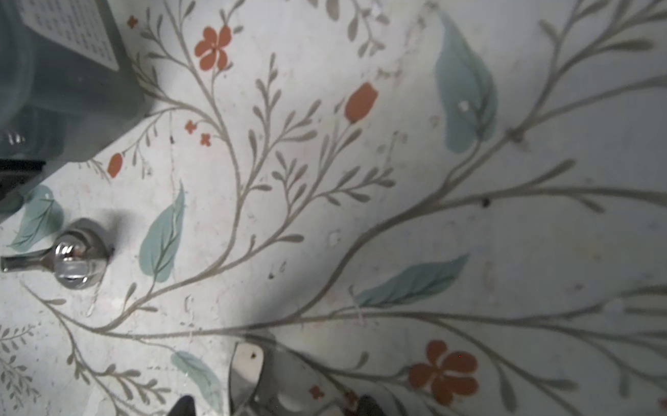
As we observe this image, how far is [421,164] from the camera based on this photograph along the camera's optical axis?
0.301 ft

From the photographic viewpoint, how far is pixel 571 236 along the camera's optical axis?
86mm

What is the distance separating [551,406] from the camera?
0.088 m

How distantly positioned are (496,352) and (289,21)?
3.80 inches

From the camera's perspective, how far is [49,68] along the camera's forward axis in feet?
0.225

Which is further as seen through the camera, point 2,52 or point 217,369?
point 217,369

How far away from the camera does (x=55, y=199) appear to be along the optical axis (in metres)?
0.116

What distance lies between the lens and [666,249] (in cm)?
8.4

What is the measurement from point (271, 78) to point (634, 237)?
0.301ft

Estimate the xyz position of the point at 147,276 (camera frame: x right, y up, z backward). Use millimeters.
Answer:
(-64, -22, -109)

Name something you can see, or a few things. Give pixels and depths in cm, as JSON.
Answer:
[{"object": "floral mat", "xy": [493, 238], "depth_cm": 8.9}]

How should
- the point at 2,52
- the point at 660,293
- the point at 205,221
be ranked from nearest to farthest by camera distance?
the point at 2,52 → the point at 660,293 → the point at 205,221

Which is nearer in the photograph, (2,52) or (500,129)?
(2,52)

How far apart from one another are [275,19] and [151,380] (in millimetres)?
117

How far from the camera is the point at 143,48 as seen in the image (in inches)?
4.16

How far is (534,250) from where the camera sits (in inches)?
3.46

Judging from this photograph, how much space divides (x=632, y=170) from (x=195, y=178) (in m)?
0.108

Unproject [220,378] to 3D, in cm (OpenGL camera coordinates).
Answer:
(-3.7, -5.2, -10.5)
